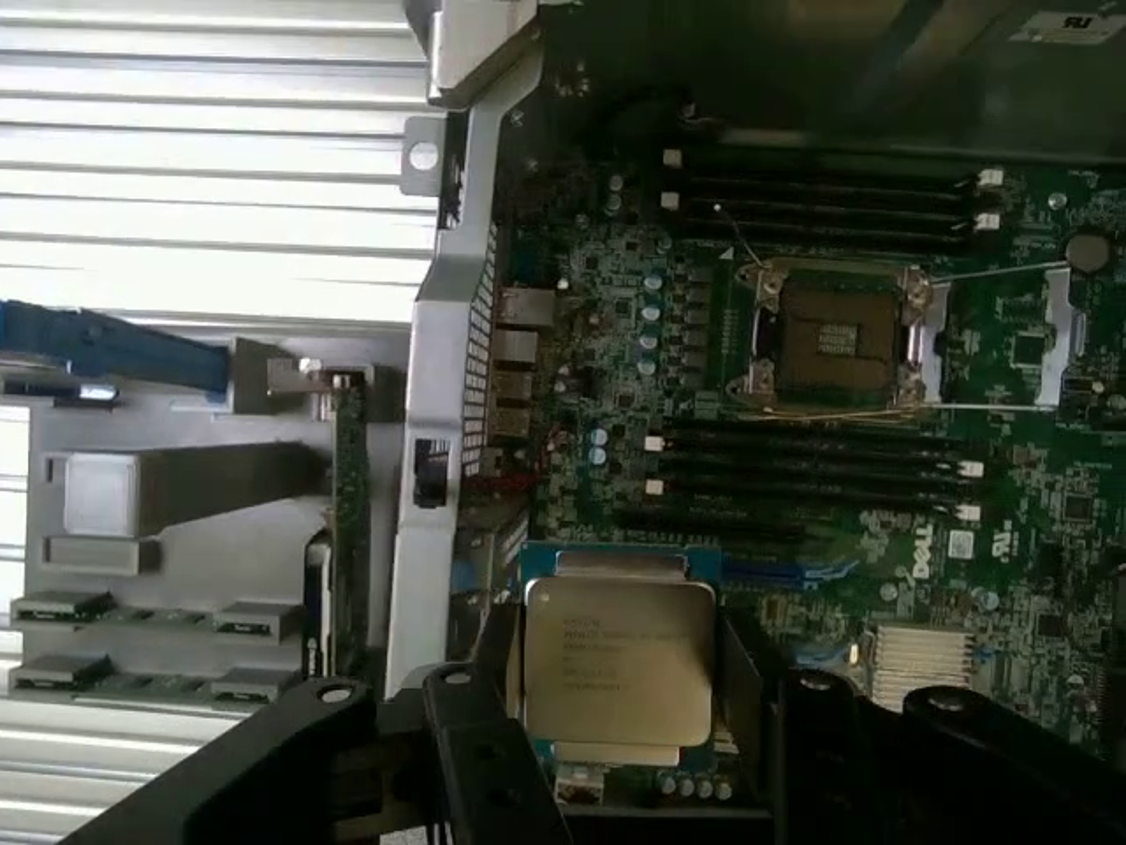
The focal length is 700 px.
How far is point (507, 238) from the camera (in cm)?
33.3
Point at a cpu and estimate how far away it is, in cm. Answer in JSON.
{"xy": [620, 666], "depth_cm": 13.5}
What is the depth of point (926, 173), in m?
0.34
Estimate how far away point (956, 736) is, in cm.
8.8
